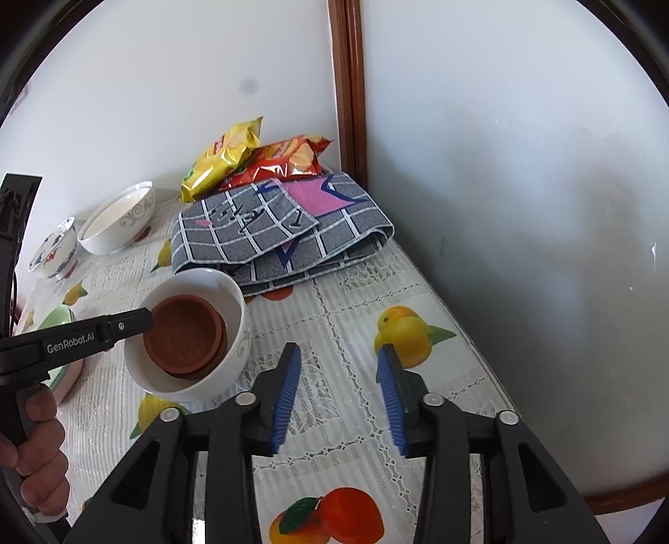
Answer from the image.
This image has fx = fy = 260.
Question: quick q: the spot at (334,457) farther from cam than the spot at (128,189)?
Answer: no

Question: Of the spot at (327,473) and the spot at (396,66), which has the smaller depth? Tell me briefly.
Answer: The spot at (327,473) is the nearer one.

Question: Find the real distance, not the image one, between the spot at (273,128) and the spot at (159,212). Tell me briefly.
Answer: They're about 12.2 inches apart.

